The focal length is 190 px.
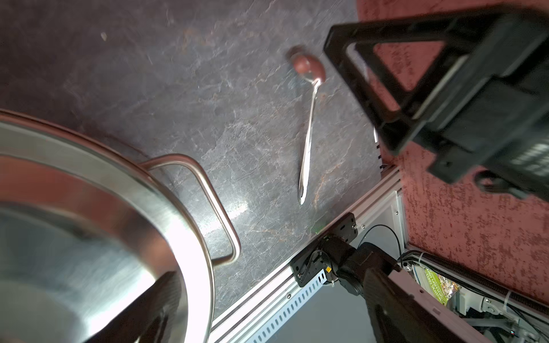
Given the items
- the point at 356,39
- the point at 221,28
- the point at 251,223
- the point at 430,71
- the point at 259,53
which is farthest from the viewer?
the point at 251,223

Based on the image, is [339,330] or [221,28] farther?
[339,330]

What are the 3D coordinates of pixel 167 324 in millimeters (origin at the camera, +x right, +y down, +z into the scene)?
(-46, 64, 85)

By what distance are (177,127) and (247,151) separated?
0.371ft

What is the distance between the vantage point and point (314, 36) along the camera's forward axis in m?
0.370

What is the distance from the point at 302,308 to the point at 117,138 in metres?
0.481

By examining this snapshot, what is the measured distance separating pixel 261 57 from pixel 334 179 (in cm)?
28.6

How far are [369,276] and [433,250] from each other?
2.294ft

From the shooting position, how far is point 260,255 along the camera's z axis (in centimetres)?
38.1

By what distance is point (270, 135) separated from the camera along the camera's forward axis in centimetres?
35.4

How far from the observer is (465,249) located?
514 mm

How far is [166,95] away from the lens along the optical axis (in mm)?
265

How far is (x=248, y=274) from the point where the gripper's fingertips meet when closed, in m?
0.315

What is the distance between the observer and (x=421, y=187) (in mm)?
540

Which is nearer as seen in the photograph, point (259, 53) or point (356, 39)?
point (356, 39)

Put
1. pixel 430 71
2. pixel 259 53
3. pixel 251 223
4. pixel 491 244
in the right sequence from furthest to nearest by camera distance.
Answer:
pixel 491 244, pixel 251 223, pixel 259 53, pixel 430 71

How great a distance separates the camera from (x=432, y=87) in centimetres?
9.2

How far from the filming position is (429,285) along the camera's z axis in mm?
623

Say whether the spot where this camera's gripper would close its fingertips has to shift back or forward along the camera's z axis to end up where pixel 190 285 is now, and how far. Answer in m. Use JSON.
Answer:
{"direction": "forward", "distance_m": 0.063}

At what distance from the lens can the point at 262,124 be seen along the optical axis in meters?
0.343

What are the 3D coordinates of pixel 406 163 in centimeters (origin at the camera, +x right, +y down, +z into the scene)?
(38.0, -1.6, 54.6)

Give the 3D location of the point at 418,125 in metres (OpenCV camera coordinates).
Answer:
(0.072, -0.020, 0.095)

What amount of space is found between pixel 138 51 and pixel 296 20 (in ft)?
0.855

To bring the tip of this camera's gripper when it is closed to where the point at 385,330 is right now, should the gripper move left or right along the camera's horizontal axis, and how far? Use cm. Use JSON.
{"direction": "right", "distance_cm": 4.7}

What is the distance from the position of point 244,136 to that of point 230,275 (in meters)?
0.238

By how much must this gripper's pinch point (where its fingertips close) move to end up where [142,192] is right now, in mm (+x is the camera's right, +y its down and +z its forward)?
(-86, -37, 32)

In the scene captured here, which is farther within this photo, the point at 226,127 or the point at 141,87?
the point at 226,127
